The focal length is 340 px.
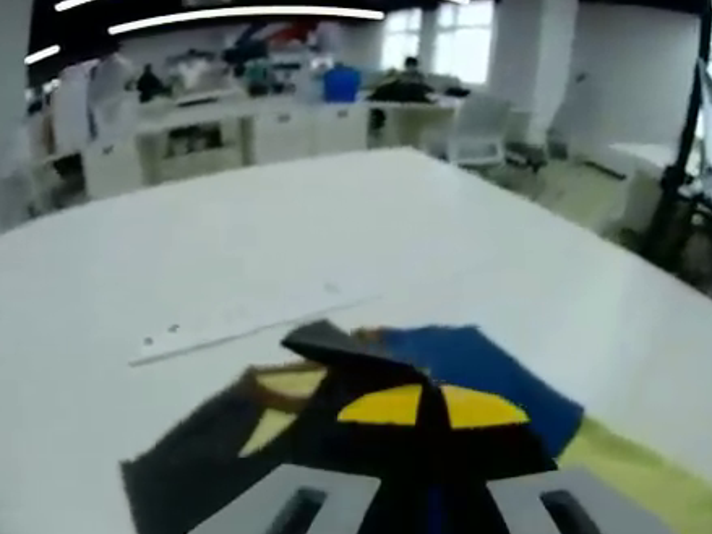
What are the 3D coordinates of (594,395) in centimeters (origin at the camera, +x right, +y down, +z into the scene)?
(21.2, 12.6, 24.8)

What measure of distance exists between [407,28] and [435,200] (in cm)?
605.9

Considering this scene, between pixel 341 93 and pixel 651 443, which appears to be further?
pixel 341 93

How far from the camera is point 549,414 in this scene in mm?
229

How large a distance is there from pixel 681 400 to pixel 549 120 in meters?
4.331

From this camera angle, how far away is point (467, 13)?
409.8 cm

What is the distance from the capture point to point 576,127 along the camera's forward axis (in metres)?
3.638

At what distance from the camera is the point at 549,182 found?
3.145 meters

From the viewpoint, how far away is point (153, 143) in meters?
2.112

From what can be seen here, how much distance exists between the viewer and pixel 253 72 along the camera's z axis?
4785 millimetres

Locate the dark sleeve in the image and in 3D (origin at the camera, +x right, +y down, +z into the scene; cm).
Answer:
(197,468), at (-13.0, 15.2, 21.1)

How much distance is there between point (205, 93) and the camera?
434.6 cm

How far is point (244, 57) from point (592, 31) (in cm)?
540.3

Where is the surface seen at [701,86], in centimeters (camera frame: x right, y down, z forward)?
(61.8, -33.2, 32.1)

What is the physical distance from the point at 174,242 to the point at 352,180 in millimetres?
408

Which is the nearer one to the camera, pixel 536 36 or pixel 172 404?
pixel 172 404

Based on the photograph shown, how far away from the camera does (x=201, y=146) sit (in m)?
4.101

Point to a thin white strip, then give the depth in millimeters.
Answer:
[245, 322], 362 millimeters

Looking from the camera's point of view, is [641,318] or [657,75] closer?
[641,318]
